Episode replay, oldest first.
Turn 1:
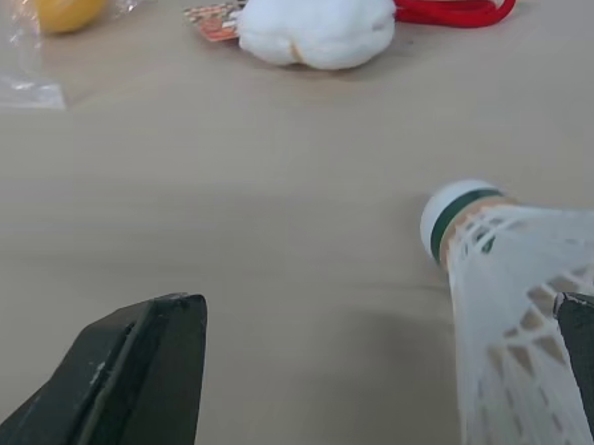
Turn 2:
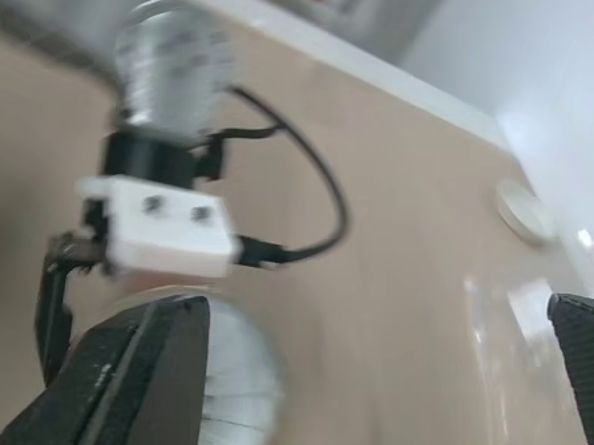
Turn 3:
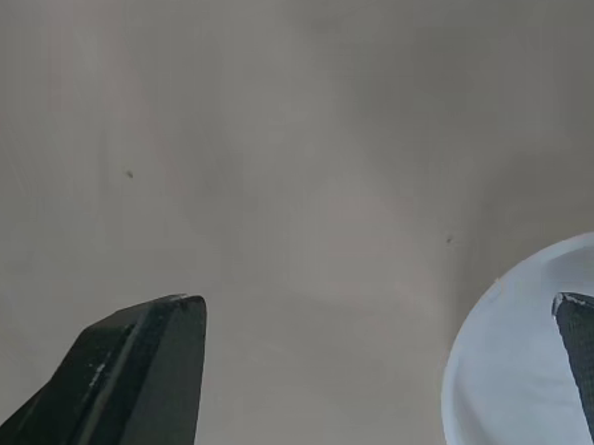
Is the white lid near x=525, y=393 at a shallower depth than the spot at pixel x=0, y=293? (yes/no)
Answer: yes
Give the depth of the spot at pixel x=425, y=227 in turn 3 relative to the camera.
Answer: about 11.2 cm
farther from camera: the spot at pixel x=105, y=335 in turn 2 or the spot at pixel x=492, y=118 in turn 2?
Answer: the spot at pixel x=492, y=118 in turn 2
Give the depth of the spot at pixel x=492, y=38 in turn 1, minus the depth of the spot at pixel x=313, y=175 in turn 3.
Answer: 13.3 cm
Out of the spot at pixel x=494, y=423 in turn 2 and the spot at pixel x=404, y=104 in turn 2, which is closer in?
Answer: the spot at pixel x=494, y=423 in turn 2
